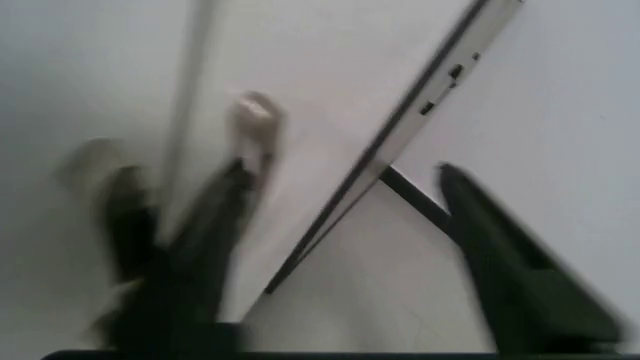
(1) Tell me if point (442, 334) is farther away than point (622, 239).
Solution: yes
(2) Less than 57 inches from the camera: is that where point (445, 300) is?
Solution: yes
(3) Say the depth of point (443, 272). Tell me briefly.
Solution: It's about 40.4 inches away.
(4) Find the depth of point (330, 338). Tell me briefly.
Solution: 30.7 inches.
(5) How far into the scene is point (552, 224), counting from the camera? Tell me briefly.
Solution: Depth: 34.3 inches.
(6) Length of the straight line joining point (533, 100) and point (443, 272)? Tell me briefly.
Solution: I get 21.9 inches.
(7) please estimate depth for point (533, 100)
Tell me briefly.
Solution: Somewhere near 31.2 inches.
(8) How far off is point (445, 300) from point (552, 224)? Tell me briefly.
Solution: 14.4 inches or so.
